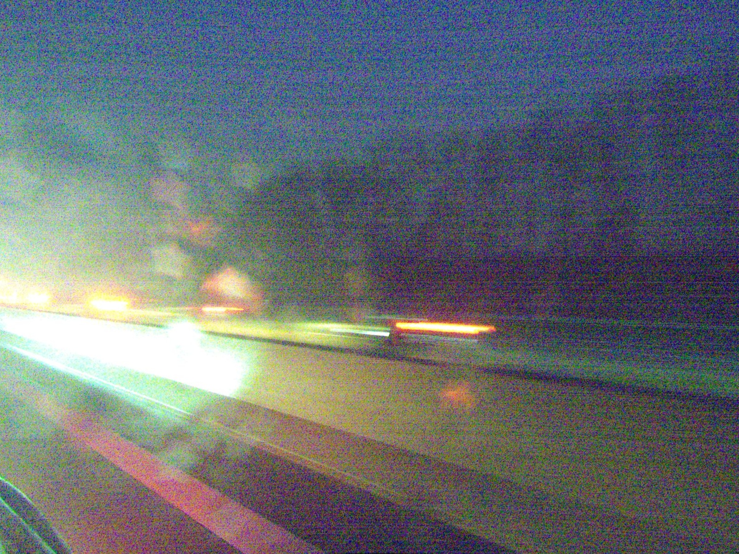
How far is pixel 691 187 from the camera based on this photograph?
120 ft

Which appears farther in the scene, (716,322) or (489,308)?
(489,308)

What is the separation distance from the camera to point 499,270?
39.4 m

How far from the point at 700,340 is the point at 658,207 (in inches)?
580

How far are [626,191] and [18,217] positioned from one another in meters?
41.9

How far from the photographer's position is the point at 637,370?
447 inches

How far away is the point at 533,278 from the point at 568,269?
2771 mm

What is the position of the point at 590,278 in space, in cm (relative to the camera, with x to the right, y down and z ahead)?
(1641, 12, 3369)

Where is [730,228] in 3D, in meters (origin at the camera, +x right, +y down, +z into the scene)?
(23.82, -3.13, 29.63)

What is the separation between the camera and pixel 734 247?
2930 cm

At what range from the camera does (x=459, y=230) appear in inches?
1802

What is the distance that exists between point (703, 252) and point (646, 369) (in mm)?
25392

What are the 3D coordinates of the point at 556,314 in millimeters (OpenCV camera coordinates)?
(12971, 2524, 31535)

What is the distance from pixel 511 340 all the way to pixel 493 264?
28.0 metres

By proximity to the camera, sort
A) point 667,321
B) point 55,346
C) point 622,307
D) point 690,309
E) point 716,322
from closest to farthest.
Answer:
1. point 55,346
2. point 716,322
3. point 667,321
4. point 690,309
5. point 622,307

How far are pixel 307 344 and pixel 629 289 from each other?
24.1 metres

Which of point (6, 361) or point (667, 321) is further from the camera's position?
point (667, 321)

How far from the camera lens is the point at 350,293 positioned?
47.5 metres

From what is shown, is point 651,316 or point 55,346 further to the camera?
point 651,316

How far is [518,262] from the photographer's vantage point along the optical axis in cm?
3788

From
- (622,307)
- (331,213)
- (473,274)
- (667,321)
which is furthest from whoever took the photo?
(331,213)

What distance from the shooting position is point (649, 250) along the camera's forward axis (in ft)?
109

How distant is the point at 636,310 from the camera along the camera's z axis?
28.4m
